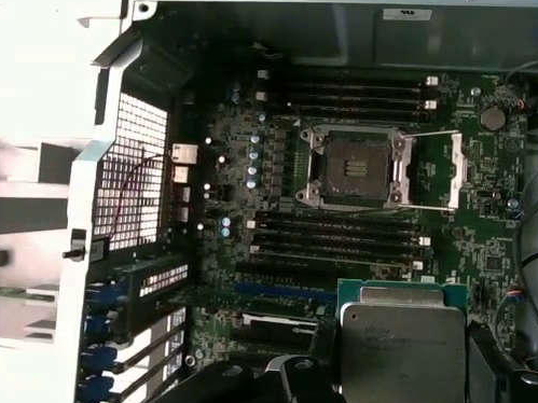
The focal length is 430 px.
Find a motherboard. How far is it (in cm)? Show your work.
Position in the image: (328, 176)
Edges: (176, 217), (519, 217)
Span in the image = 519 - 176 = 343 px
Real span ≈ 29.2 cm
Distance = focal length × real span / span in the image = 430 × 29.2 / 343 = 36.6 cm
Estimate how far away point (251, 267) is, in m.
0.382
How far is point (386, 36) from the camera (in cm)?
31.1
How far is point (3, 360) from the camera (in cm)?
42.4
